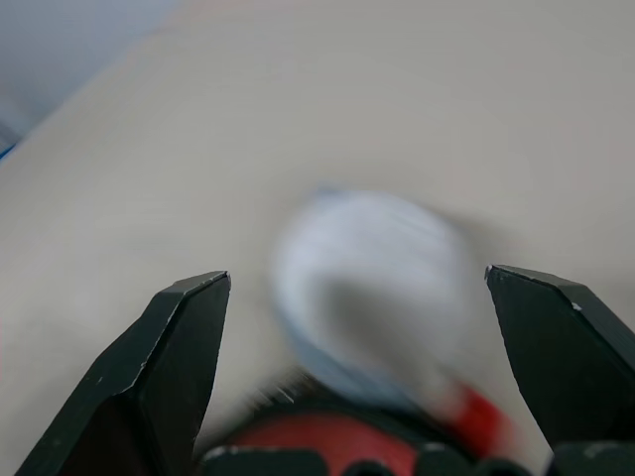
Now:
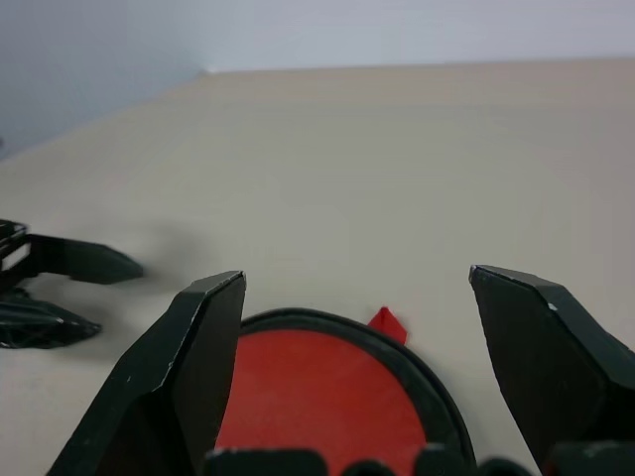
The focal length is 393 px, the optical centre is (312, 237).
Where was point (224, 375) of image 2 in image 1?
on the gripper
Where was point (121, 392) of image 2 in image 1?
on the gripper
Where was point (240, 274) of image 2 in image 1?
on the gripper
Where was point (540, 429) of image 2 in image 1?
on the gripper
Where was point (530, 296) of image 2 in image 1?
on the gripper
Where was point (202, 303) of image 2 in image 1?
on the gripper
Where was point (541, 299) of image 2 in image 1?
on the gripper
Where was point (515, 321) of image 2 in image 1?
on the gripper
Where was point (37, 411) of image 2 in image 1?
out of view
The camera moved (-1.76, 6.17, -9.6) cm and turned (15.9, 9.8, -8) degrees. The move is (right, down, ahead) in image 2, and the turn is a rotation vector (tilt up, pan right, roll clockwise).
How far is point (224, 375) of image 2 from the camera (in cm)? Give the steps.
In image 1: it moves with the camera, so can't triangulate
Depth by eye ≈ 8.2 cm
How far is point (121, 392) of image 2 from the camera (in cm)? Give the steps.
In image 1: it moves with the camera, so can't triangulate
Depth by eye ≈ 5.8 cm
